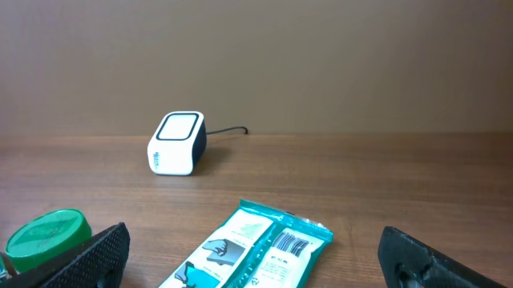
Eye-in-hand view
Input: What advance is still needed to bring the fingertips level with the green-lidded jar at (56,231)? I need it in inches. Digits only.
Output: 4.7
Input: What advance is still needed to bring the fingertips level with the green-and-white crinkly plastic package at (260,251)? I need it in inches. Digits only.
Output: 5.7
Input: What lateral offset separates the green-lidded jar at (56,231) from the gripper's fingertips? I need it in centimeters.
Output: left 19.5
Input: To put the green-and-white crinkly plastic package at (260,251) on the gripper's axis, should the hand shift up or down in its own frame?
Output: down
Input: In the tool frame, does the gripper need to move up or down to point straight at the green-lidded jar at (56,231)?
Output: down
